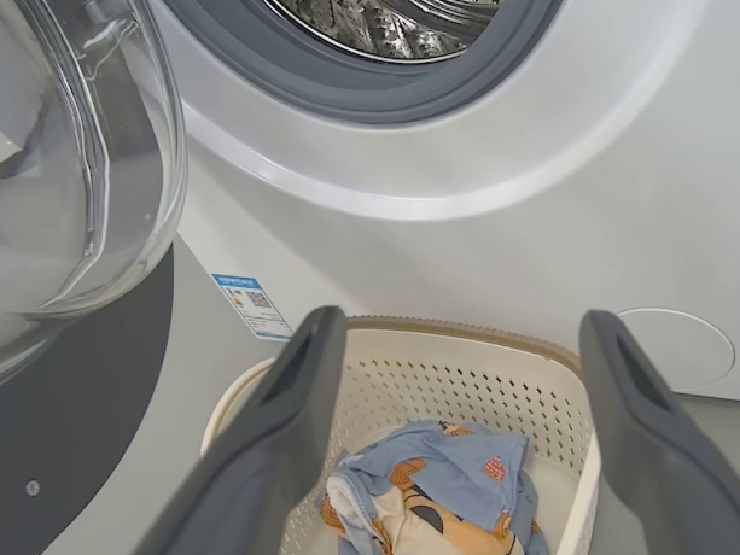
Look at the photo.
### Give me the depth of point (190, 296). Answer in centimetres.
Its depth is about 86.1cm.

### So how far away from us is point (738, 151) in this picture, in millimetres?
Close to 298mm.

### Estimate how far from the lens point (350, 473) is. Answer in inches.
Looks like 17.7in.

